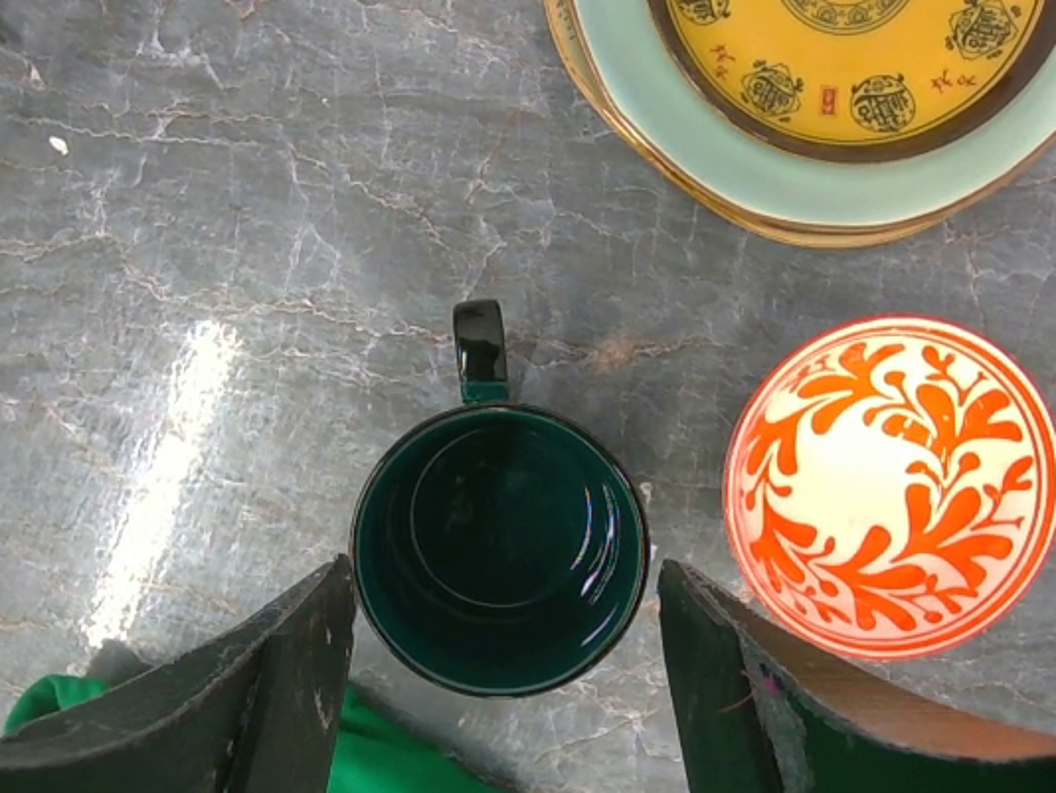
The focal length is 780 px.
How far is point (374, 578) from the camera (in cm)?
23.7
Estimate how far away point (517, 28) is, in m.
0.30
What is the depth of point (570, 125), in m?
0.30
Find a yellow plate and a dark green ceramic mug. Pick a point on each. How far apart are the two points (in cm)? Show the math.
Yellow plate: at (839, 80), depth ≈ 27.5 cm
Dark green ceramic mug: at (501, 528), depth ≈ 30.4 cm
Offset in the image plane ≈ 20.4 cm
Depth offset = 30.4 − 27.5 = 2.9 cm
Straight-line distance = √(offset in the image plane² + depth offset²) = √(20.4² + 2.9²) = 20.6 cm
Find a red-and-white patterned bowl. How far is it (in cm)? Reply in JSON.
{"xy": [896, 483], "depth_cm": 29.7}
